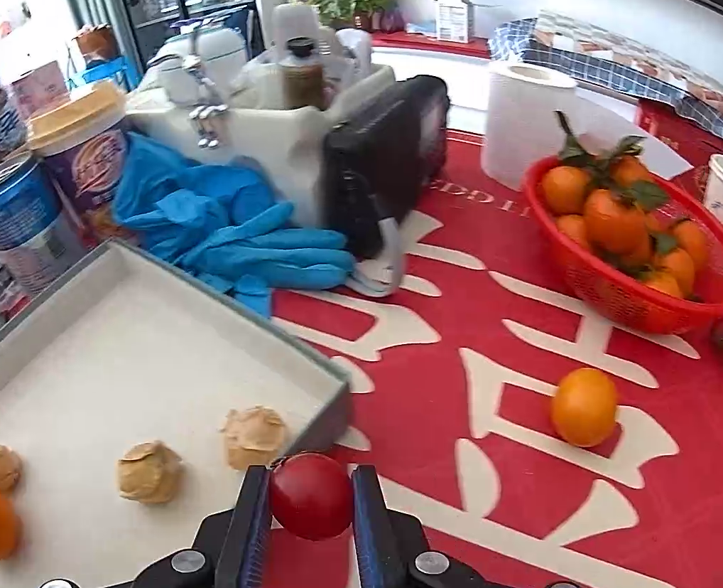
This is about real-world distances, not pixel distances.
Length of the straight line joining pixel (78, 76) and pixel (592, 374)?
About 92.1 inches
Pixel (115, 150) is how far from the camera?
About 10.7 inches
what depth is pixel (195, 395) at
About 8.3 inches
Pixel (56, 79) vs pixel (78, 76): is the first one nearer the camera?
Yes
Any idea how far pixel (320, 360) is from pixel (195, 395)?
About 3.0 inches
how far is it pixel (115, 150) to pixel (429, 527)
About 12.2 inches
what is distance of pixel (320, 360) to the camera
About 7.3 inches
